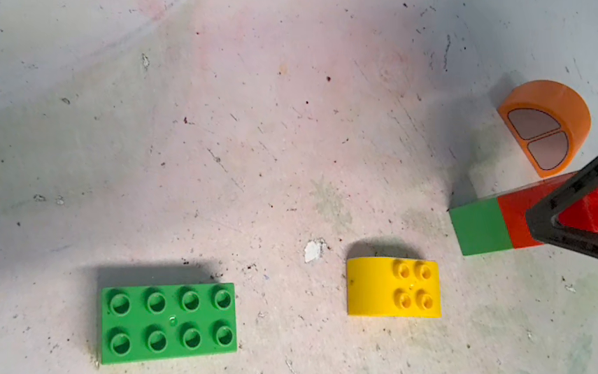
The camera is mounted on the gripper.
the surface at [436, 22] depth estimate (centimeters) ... 36.9
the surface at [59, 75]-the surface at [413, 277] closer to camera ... surface at [59, 75]
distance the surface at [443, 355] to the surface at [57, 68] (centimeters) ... 27.5
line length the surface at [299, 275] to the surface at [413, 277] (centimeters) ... 6.8
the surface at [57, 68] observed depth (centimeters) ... 22.7
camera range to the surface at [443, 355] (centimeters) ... 30.8
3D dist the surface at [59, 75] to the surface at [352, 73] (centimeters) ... 17.9
